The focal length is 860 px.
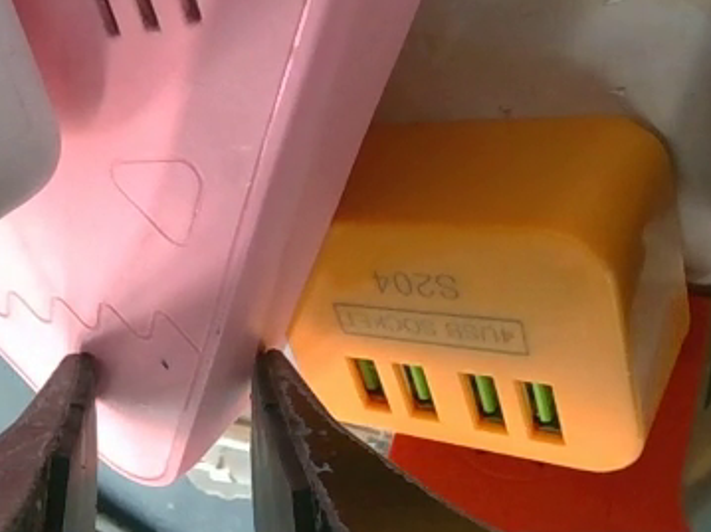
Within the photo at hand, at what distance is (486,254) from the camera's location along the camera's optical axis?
12.7 centimetres

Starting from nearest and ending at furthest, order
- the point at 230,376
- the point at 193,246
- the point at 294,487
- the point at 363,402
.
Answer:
the point at 294,487 → the point at 193,246 → the point at 230,376 → the point at 363,402

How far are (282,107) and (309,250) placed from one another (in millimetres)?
33

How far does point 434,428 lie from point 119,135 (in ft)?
0.253

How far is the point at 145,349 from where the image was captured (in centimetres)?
12.9

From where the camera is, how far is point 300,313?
14.9 cm

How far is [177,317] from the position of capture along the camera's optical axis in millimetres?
122

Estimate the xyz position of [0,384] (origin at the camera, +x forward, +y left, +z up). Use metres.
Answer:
(0.440, 0.191, -0.065)

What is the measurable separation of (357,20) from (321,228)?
38 mm

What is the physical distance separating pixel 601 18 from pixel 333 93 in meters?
0.047

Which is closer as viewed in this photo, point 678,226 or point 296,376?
point 296,376

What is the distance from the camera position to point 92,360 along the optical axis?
12.6 cm

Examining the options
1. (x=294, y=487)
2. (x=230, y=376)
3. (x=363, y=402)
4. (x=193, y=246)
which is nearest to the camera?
(x=294, y=487)

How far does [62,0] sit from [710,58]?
8.6 cm

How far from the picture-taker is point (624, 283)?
0.405 feet

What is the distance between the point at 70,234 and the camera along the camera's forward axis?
0.123m

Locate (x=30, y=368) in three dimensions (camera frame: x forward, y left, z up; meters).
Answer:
(0.149, 0.059, -0.019)

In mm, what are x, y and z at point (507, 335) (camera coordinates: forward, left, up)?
(133, -22, -10)

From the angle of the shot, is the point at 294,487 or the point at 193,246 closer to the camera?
the point at 294,487

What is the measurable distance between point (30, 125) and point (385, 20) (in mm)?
43

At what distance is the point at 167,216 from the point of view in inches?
4.36

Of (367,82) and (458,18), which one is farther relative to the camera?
(458,18)

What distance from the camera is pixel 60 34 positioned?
0.101 meters
